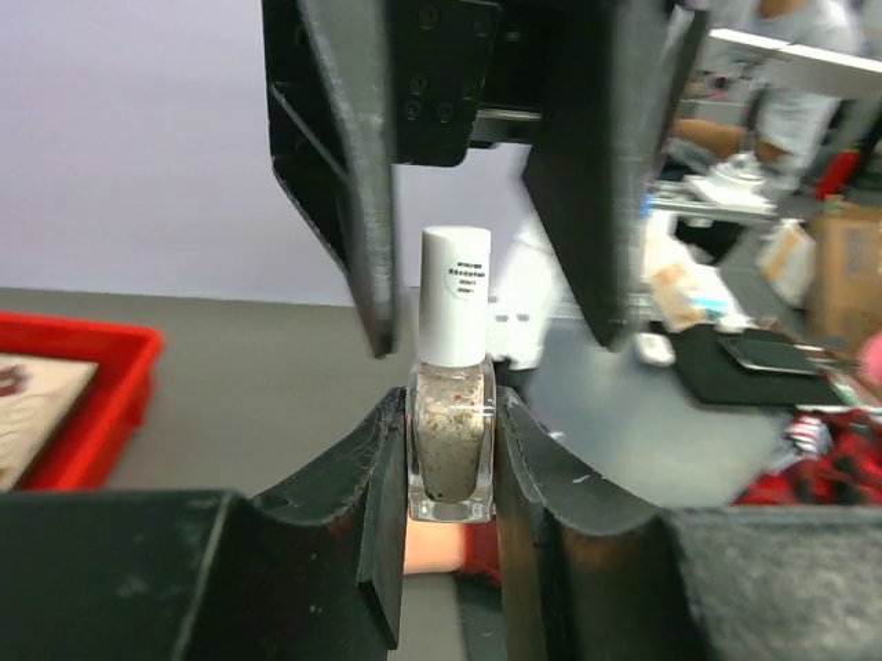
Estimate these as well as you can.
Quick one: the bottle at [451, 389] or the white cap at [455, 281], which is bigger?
bottle
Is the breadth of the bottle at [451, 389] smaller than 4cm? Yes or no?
Yes
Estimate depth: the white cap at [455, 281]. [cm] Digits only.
11.8
